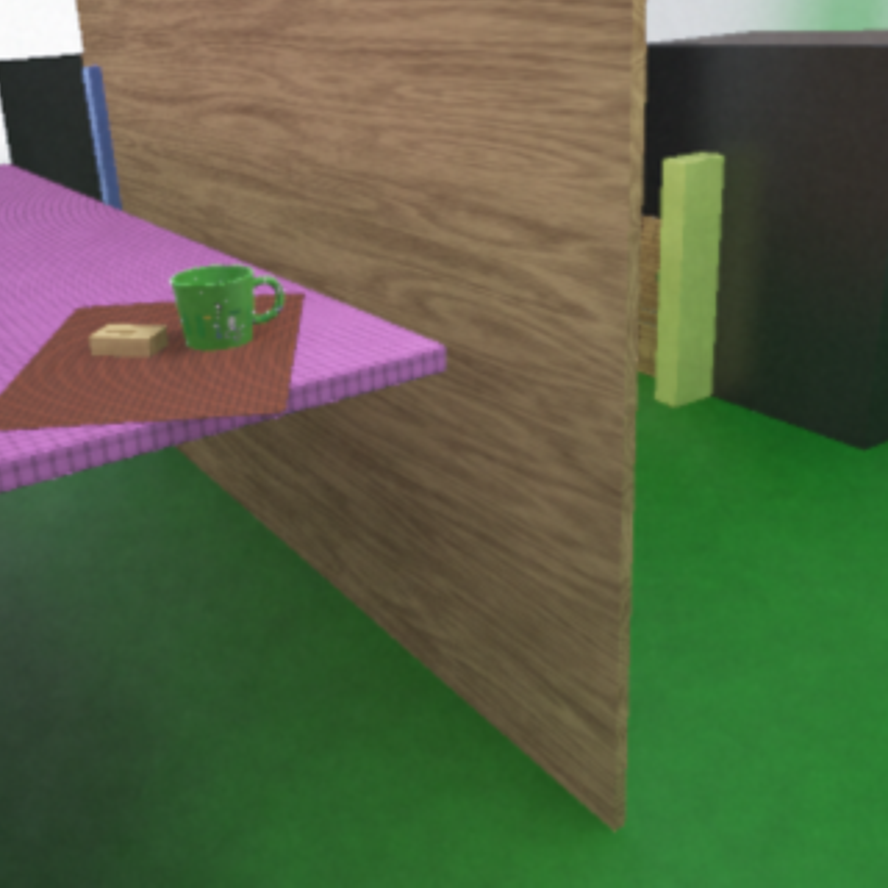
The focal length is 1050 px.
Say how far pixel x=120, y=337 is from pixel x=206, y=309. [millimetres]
100 millimeters
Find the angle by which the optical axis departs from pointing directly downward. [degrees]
66 degrees
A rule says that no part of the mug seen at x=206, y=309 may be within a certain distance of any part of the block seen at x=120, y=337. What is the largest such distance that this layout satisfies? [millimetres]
17 millimeters
